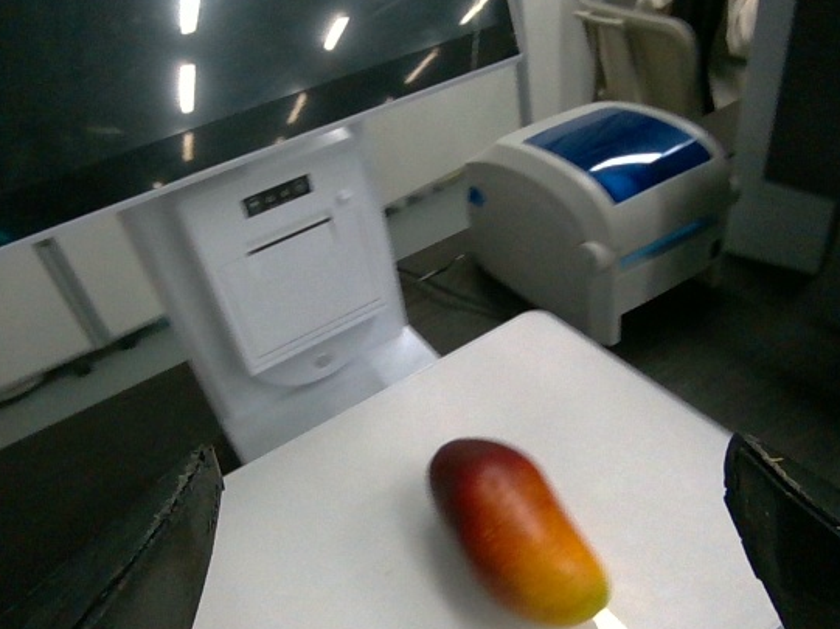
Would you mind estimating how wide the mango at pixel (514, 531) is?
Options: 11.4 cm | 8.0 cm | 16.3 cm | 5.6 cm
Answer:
5.6 cm
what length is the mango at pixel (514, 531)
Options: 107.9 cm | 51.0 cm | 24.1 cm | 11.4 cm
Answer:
11.4 cm
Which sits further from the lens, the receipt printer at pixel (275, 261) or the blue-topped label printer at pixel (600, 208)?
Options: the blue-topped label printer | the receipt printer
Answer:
the blue-topped label printer
